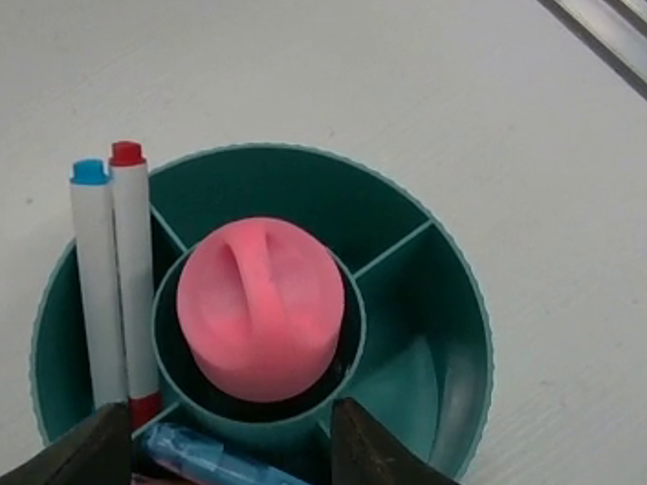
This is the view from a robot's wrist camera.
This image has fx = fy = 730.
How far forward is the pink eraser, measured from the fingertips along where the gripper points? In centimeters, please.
approximately 3.2 centimetres
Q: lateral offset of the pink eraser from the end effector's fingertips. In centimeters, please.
right by 0.6 centimetres
